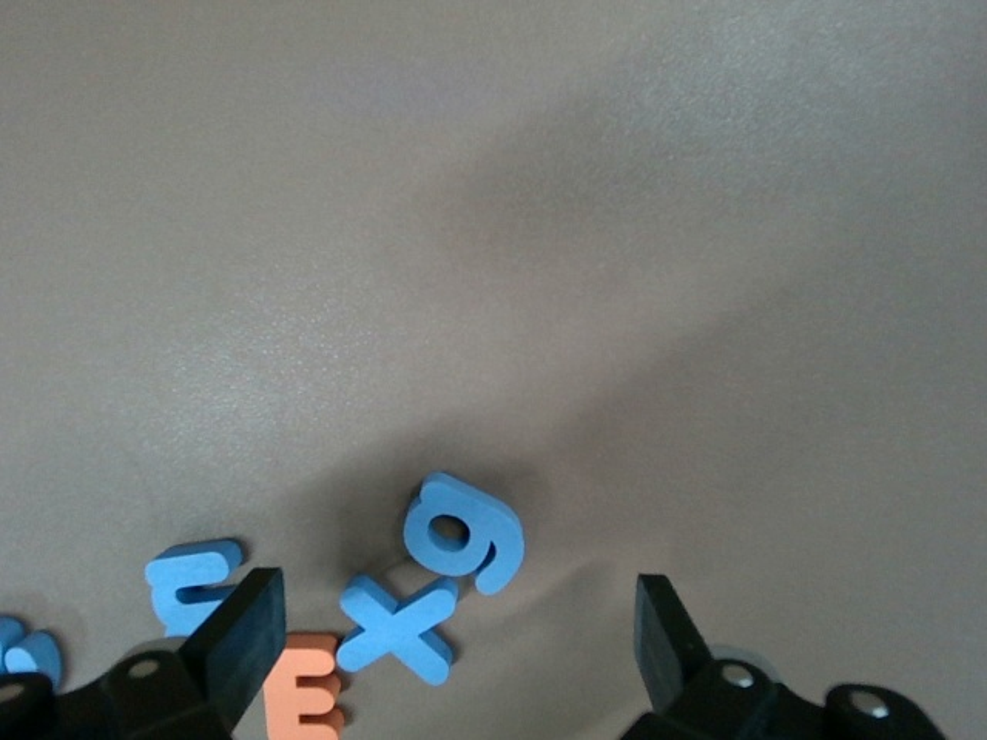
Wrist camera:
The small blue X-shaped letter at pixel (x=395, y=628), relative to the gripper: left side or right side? Left
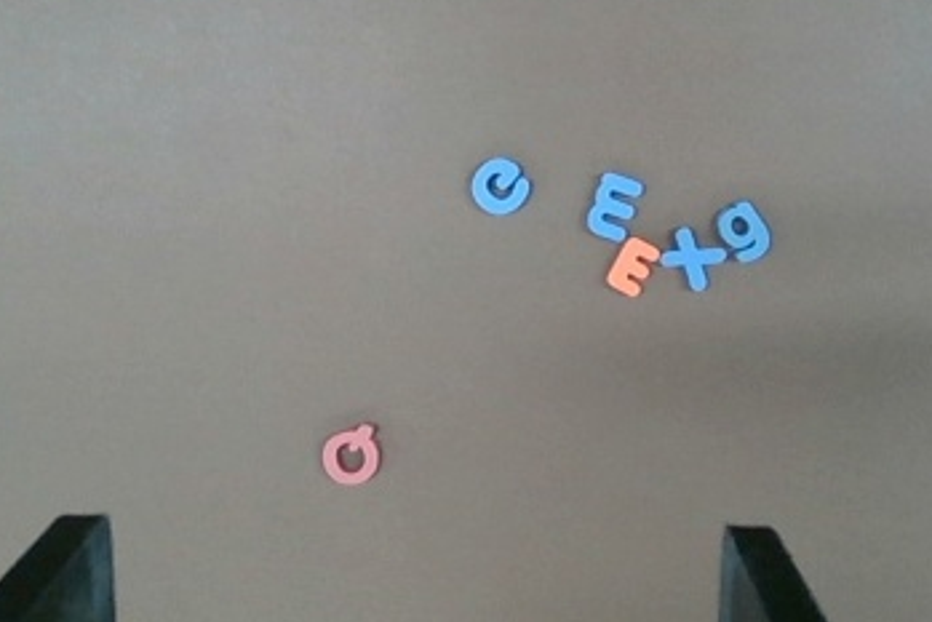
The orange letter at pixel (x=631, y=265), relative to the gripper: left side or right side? Right
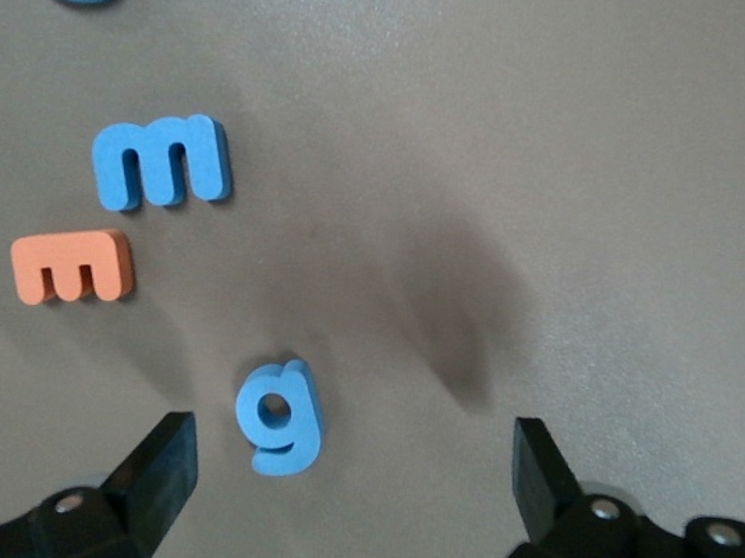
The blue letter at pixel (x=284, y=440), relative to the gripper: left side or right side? Left
